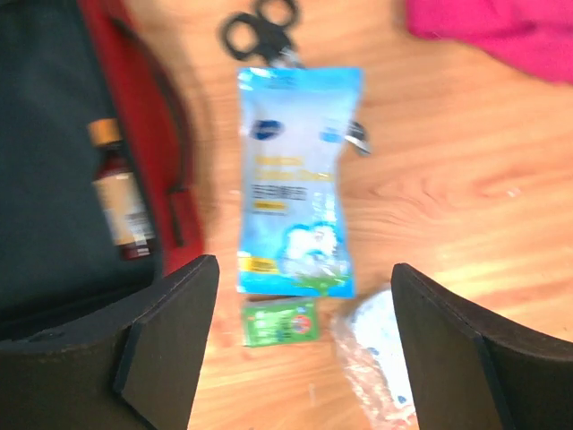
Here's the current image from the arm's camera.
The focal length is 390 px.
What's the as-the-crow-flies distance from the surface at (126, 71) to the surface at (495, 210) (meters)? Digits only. 0.284
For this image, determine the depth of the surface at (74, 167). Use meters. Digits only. 0.319
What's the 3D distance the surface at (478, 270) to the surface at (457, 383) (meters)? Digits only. 0.253
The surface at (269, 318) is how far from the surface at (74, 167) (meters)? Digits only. 0.198
